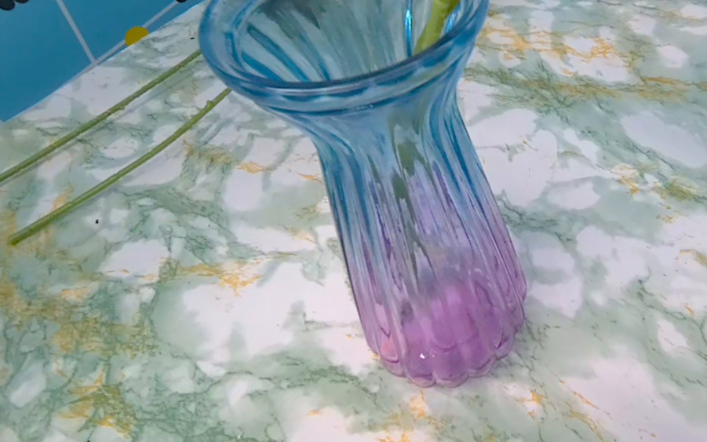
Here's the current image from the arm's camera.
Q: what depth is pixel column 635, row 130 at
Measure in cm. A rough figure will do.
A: 41
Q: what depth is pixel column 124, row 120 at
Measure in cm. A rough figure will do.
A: 59
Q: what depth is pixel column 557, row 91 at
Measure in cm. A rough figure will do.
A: 46
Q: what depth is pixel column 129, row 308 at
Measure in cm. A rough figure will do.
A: 44
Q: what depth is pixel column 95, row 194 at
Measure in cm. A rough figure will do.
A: 53
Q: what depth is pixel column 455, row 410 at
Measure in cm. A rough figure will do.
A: 32
